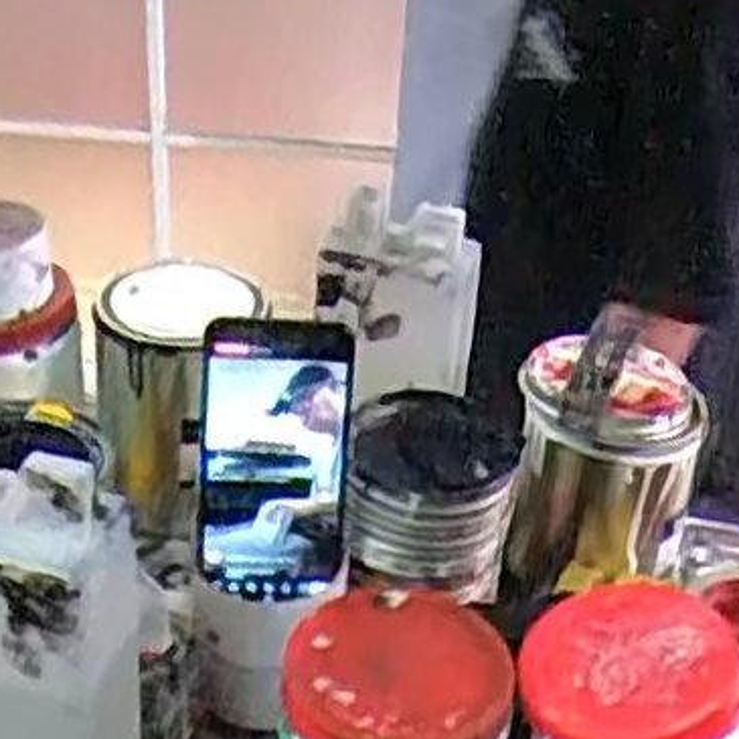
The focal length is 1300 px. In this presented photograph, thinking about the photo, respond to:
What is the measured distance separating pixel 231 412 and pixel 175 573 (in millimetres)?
202

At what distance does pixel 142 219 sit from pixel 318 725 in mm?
1920

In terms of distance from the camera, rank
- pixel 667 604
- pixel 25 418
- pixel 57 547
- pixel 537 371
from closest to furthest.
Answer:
pixel 57 547 → pixel 667 604 → pixel 25 418 → pixel 537 371

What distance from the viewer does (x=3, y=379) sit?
0.797 metres

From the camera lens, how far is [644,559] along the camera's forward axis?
2.628 feet

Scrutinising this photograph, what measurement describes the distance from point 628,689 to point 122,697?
0.234 metres

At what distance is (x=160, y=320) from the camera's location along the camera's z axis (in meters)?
0.831

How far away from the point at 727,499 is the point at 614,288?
39.2 cm

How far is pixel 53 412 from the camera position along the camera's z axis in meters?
0.726

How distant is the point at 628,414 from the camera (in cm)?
76.8

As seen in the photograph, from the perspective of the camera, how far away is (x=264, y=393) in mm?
679

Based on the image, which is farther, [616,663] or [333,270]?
[333,270]

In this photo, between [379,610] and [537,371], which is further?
[537,371]

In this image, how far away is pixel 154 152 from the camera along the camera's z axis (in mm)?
2303

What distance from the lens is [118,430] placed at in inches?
33.20

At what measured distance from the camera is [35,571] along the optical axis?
0.537 metres

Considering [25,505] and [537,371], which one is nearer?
[25,505]

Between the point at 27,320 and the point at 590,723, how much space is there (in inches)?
16.49

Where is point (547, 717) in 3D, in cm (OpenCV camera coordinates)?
(8.0, 15.7, 58.5)

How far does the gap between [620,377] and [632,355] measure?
3.0 centimetres

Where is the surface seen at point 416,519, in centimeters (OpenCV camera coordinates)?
(2.5, 8.1, 70.8)

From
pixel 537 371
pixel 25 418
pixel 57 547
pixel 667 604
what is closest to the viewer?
pixel 57 547

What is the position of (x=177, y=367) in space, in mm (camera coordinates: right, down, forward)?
(-117, -1, 801)
